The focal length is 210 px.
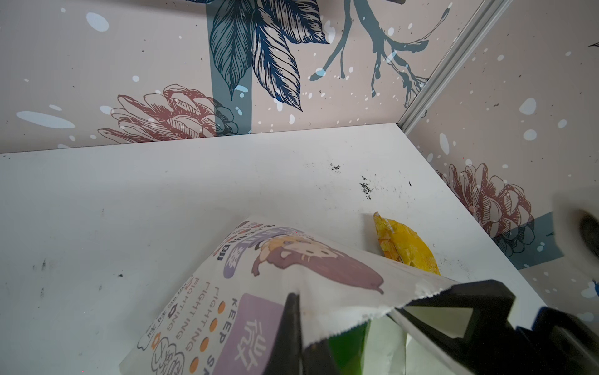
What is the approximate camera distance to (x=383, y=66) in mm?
570

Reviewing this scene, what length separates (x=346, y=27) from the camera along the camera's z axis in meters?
0.457

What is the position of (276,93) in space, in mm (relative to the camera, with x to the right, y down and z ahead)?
(-52, -204, 513)

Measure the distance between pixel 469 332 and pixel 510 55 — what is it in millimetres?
661

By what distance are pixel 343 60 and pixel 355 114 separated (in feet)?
0.619

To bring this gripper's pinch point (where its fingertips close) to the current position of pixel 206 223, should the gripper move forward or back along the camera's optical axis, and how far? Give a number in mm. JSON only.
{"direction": "forward", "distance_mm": 290}

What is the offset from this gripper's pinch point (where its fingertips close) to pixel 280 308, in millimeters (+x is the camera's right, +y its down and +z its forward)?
(-8, 3, 1)

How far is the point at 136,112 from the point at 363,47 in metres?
0.518

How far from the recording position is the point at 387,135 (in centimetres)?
70.1

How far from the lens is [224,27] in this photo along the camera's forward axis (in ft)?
1.229

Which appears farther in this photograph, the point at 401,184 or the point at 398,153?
the point at 398,153

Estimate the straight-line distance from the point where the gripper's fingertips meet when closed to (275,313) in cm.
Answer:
1.2

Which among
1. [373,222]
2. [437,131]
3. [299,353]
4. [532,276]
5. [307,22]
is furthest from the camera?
[437,131]

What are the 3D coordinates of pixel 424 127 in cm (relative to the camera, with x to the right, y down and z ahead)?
(44.1, -18.1, 73.4)

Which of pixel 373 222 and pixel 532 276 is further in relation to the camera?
pixel 532 276

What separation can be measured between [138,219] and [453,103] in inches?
33.19

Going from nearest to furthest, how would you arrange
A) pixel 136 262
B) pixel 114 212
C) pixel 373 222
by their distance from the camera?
pixel 136 262 < pixel 114 212 < pixel 373 222

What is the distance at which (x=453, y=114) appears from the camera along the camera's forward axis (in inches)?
25.29

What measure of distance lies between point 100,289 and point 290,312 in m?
0.362

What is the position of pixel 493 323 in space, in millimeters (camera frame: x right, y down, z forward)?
(127, 85, 136)

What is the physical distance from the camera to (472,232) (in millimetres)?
545

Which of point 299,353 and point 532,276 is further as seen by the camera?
point 532,276

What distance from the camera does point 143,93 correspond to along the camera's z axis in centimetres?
40.1

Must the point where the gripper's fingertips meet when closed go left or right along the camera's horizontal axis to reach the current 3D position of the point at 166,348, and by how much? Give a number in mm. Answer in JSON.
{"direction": "left", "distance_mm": 102}

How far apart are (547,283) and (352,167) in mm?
537

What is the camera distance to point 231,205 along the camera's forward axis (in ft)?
1.376

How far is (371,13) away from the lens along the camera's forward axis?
453mm
